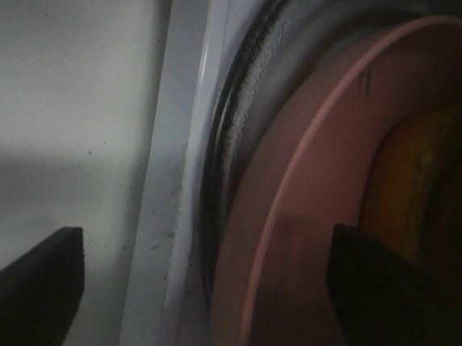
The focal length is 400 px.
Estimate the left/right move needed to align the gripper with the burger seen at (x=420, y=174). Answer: Close to 9.1 cm right.
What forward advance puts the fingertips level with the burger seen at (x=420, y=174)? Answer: 5.2 cm more.
